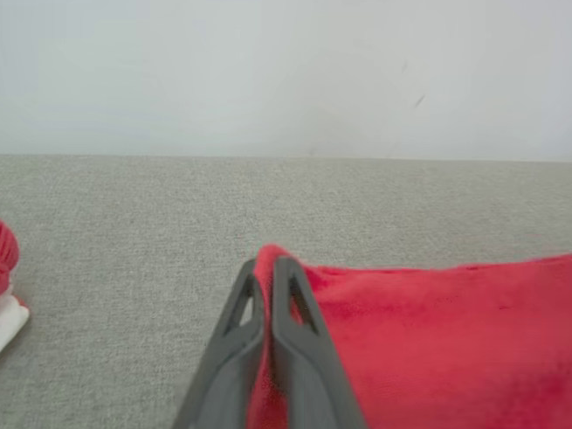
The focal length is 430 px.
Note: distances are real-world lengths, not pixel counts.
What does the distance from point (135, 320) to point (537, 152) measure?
1.896 feet

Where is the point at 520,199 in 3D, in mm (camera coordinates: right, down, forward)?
(169, -11, 320)

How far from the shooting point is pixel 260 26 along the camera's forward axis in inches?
15.90

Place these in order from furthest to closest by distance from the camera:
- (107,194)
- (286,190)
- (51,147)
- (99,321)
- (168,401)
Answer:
(51,147) → (286,190) → (107,194) → (99,321) → (168,401)

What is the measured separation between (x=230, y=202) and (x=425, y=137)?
344mm

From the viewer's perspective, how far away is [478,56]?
1.569 ft

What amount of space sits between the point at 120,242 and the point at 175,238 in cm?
2.6

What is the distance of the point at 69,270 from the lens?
0.600 feet

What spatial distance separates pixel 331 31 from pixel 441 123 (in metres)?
0.179

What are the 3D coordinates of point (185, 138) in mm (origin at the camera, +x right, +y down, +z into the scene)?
(-107, -80, 445)

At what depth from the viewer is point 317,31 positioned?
1.376ft

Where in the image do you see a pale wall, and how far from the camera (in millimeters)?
[263,31], 407 millimeters

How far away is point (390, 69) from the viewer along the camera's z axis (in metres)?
0.461

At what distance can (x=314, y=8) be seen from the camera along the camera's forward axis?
16.02 inches

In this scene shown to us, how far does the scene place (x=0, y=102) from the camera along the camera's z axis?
0.379 meters

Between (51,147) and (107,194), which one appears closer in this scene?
(107,194)

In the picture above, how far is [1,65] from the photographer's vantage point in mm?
363

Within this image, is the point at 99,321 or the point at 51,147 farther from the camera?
the point at 51,147
